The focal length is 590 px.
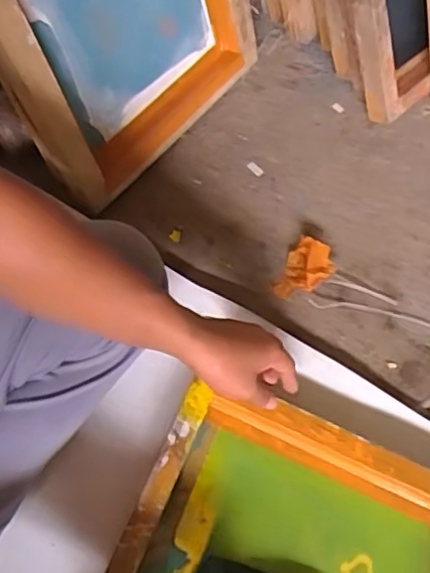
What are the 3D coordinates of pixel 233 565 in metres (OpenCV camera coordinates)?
(0.019, 0.278, 0.636)

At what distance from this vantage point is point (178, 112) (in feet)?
2.732

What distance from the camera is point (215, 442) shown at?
678 millimetres

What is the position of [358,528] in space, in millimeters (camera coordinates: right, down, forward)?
(151, 250, 656)

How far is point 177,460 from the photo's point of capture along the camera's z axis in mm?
641

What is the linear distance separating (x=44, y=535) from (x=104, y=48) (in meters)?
0.551

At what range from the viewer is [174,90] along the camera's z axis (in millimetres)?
835

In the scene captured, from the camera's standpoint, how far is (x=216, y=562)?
63.7 centimetres

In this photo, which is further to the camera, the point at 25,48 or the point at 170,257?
the point at 170,257

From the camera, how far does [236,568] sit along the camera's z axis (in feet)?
2.083

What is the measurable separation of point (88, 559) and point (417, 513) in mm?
345

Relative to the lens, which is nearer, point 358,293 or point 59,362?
point 59,362

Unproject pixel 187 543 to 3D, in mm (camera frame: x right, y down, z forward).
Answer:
(-29, 259, 640)

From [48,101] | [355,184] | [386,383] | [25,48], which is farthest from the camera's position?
[355,184]

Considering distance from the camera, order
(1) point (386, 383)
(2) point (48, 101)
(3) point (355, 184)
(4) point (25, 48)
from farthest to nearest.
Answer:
(3) point (355, 184)
(1) point (386, 383)
(2) point (48, 101)
(4) point (25, 48)

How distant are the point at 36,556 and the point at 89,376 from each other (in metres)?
0.195

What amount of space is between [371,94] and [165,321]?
1.698 ft

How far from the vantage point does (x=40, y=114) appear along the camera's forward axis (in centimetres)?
66.0

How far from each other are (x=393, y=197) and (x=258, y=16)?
369mm

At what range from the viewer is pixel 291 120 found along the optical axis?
87.4 centimetres

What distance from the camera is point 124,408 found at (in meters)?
0.671

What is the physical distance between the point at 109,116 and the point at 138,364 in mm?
321

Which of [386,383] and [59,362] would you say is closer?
[59,362]
